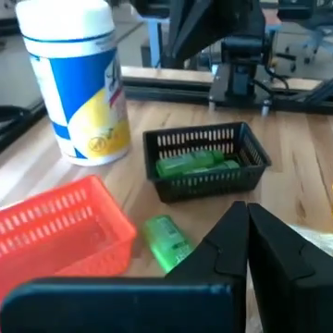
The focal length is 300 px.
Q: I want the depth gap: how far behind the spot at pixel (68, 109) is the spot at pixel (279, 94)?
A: ~18.6 centimetres
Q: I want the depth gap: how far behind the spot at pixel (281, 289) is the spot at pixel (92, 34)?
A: ~31.3 centimetres
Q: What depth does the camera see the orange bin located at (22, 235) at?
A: ~35.5 centimetres
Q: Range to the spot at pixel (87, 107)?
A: ~42.2 centimetres
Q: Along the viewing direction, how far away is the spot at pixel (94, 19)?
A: ~37.1 centimetres
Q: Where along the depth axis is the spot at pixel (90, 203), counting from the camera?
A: ~37.9 centimetres
